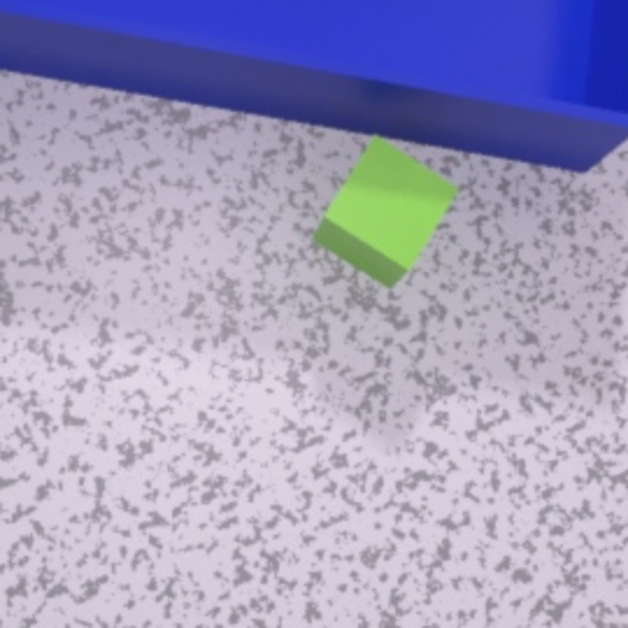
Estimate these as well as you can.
[request] how far is the cube at pixel <384, 212> from the surface at <117, 73> in real life
Round it. Tell me briefly.
[reply] Roughly 0.09 m in a straight line.
[request] Please tell me the depth of the cube at pixel <384, 212> as seen from the camera. Round it. Tell me briefly.
[reply] Around 0.35 m.
[request] Give the depth of the surface at <145, 366> relative to the camera. Round it. Tell me briefly.
[reply] Close to 0.36 m.
[request] Estimate the camera's range to the surface at <5, 377>. Round it. Tell me briefly.
[reply] Around 0.36 m.
[request] Give the depth of the surface at <208, 226> relative to the camera. Round it. Tell me briefly.
[reply] The surface at <208, 226> sits about 0.37 m away.
